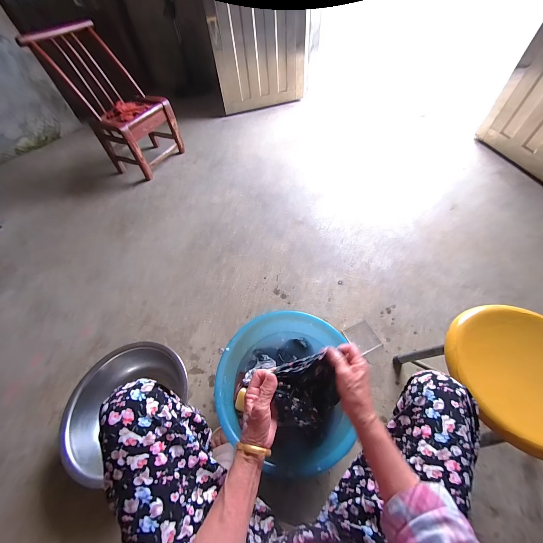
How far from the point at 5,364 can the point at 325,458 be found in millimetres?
1060

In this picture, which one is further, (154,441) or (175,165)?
(175,165)

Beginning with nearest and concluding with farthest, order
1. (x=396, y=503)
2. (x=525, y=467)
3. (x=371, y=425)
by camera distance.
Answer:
(x=396, y=503) → (x=371, y=425) → (x=525, y=467)

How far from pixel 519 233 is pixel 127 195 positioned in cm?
198.1

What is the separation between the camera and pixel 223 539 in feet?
0.96

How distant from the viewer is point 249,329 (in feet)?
2.38

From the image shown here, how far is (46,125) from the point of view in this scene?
5.277ft

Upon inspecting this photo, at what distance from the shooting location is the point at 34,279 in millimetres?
997

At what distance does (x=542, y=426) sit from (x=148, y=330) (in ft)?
3.48

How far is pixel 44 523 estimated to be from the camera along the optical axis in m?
0.62

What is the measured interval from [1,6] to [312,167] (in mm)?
1921

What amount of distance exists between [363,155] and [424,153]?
1.229 feet

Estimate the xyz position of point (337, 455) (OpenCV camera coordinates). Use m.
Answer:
(0.152, 0.424, 0.536)

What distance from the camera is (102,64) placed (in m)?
1.22

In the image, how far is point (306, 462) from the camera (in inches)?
21.10

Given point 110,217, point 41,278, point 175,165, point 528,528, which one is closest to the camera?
point 528,528

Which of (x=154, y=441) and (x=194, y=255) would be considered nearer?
(x=154, y=441)

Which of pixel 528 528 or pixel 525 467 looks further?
pixel 525 467

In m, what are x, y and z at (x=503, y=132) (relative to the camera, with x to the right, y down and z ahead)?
(1.358, -0.817, 1.362)

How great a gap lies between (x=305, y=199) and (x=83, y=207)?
1.20m

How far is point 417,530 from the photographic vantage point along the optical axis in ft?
0.88

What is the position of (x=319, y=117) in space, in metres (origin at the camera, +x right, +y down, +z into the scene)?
(0.362, -1.172, 1.766)

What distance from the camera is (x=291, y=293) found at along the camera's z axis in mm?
922
